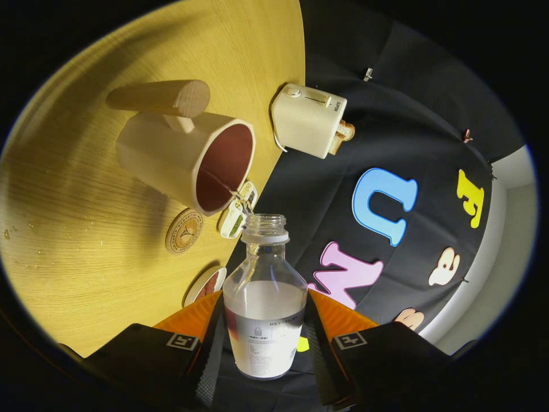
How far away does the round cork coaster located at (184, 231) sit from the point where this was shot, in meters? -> About 0.256 meters.
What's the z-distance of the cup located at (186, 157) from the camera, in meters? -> Looks like 0.085 meters.
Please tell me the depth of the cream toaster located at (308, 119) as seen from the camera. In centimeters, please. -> Roughly 35.7 centimeters from the viewpoint.
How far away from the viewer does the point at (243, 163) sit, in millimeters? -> That's 139 millimeters.
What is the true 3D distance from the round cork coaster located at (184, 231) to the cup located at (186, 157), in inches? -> Close to 8.2 inches.
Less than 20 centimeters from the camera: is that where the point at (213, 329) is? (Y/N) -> Y
